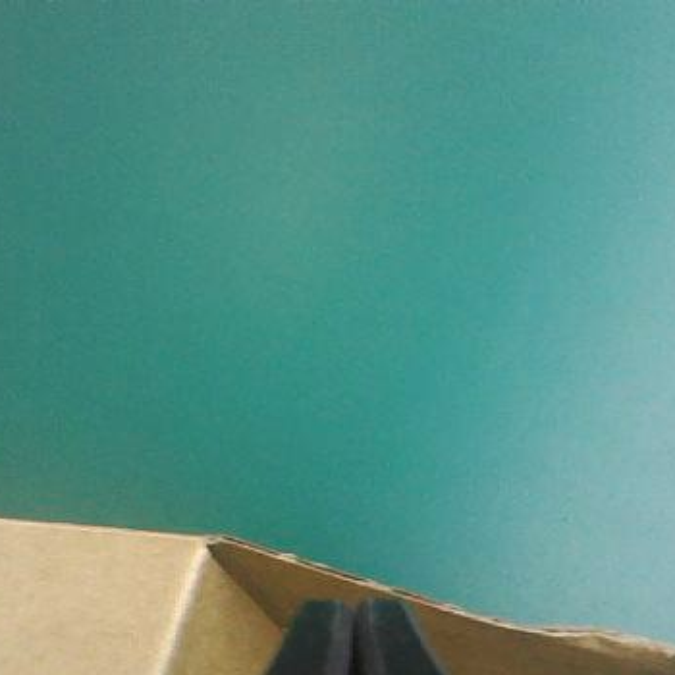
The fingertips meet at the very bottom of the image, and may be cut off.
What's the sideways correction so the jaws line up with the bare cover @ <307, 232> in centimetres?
Left: 2 centimetres.

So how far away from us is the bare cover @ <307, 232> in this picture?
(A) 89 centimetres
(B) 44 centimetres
(B) 44 centimetres

